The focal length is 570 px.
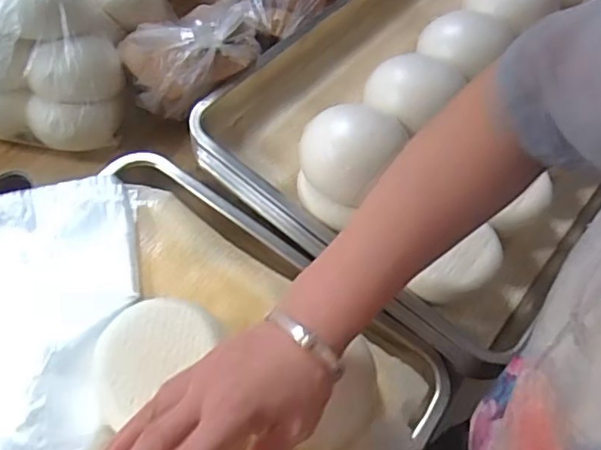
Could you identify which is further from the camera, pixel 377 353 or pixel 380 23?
pixel 380 23

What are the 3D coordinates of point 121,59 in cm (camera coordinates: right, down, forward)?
(-20.7, -19.1, 63.3)

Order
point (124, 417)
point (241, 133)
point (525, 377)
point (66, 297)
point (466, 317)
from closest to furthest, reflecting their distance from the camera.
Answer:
point (525, 377)
point (124, 417)
point (66, 297)
point (466, 317)
point (241, 133)

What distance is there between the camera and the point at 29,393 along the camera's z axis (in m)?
0.417

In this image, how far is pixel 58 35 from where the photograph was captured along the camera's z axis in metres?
0.583

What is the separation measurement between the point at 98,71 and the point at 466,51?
392mm

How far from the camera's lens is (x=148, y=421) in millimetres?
347

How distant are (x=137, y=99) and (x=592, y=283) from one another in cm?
53.0

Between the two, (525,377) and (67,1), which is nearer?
(525,377)

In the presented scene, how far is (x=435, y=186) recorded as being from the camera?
1.218 feet

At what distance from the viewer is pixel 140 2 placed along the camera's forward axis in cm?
67.2

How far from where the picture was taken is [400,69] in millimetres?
567

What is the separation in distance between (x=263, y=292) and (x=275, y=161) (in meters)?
0.160

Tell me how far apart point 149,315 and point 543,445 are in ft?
0.903

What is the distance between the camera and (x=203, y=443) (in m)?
0.323

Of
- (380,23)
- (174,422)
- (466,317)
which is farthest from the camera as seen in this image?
(380,23)

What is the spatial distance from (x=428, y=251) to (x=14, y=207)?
37.9 centimetres

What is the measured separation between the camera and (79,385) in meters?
0.434

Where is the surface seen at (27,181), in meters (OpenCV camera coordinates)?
(-0.320, -0.052, 0.644)

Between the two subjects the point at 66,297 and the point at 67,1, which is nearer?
the point at 66,297

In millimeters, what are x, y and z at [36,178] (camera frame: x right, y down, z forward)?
(-310, -55, 647)

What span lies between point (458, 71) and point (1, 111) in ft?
1.619

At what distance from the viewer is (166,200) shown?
55.8 centimetres
